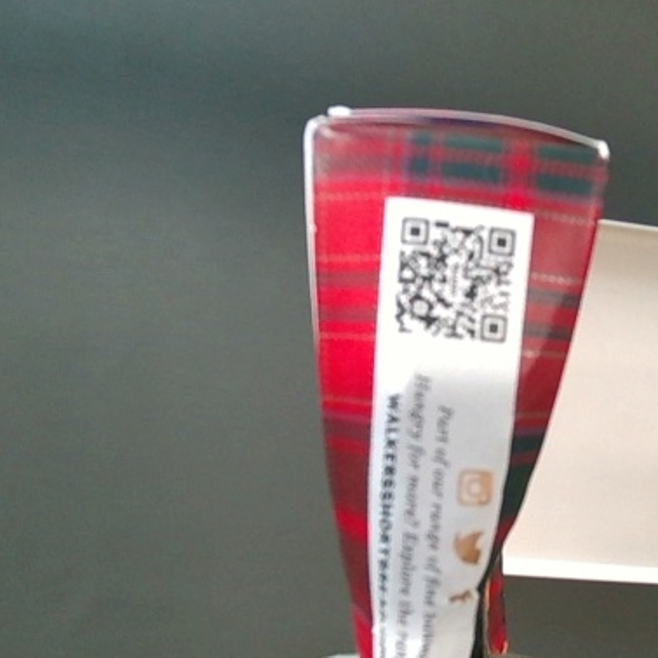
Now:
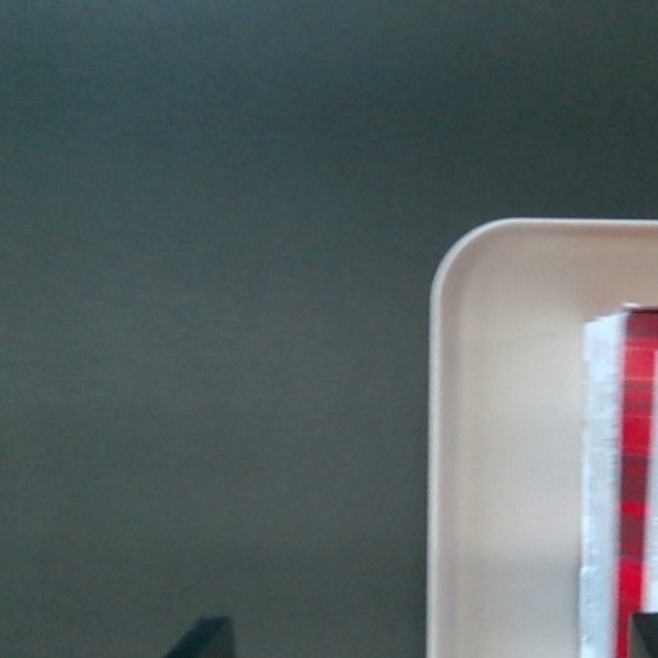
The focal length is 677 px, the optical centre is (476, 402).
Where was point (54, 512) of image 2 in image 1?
[147, 351]
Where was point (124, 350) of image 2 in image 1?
[206, 252]
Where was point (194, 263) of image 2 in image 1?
[258, 204]
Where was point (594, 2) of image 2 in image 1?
[509, 87]
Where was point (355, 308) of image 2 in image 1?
hidden
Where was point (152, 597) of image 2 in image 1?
[208, 410]
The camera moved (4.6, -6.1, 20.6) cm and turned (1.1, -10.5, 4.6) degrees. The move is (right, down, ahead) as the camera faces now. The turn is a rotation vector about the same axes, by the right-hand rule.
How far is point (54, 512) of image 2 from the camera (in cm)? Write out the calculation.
Same point in image 1: (147, 351)
Lens distortion: small
Without the rotation = (147, 351) rotated by (-1.1, 10.5, -4.6) degrees = (287, 387)
Shift in x = 287 - 54 = 233 px
Pixels from centre = 287 - 476 = -189 px
Depth = (focal length * move right - pixels from centre * move ahead) / shift = (677 * 4.6 - (-189) * 20.6) / 233 = (3114.2 - (-3893.4)) / 233 = 7007.6 / 233 = 30.1 cm
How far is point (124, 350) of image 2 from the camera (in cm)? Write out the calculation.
Same point in image 1: (206, 252)
Lens distortion: small
Without the rotation = (206, 252) rotated by (-1.1, 10.5, -4.6) degrees = (332, 289)
Shift in x = 332 - 124 = 208 px
Pixels from centre = 332 - 476 = -144 px
Depth = (focal length * move right - pixels from centre * move ahead) / shift = (677 * 4.6 - (-144) * 20.6) / 208 = (3114.2 - (-2966.4)) / 208 = 6080.6 / 208 = 29.2 cm
